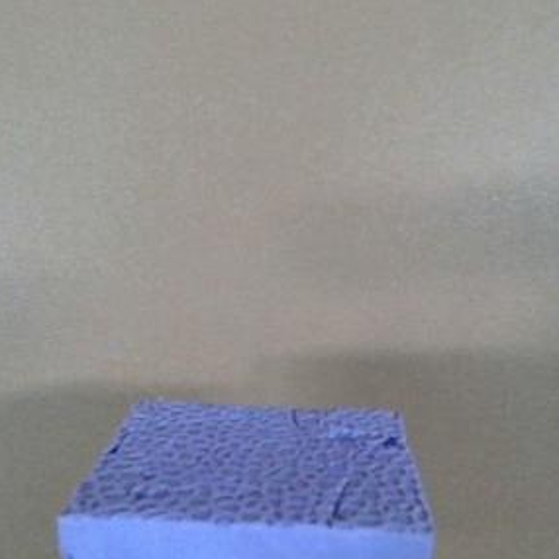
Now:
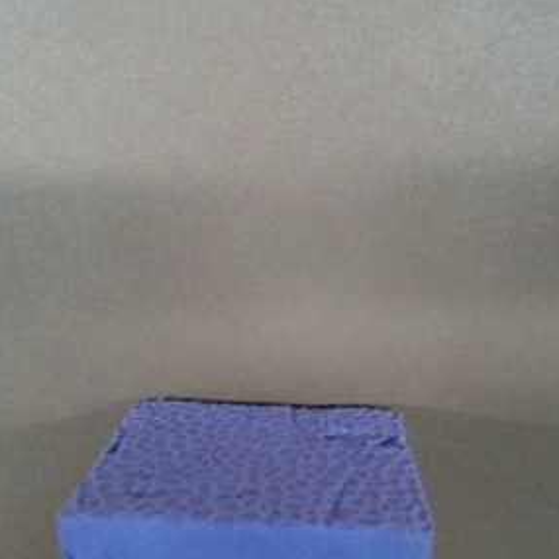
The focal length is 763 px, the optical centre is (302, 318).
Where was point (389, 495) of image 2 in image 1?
moved
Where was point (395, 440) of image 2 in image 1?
moved
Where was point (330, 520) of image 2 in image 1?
moved
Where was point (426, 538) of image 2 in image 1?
moved
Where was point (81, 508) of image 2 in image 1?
moved
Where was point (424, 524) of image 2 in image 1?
moved
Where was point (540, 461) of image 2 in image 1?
out of view
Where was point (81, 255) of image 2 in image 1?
out of view
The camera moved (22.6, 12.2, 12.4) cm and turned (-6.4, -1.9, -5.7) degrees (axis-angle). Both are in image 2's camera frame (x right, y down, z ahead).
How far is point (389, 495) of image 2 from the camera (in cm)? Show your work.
Same point in image 1: it moved, so can't triangulate
Depth ~ 13.5 cm
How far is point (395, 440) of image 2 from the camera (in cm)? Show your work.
Same point in image 1: it moved, so can't triangulate
Depth ~ 15.9 cm
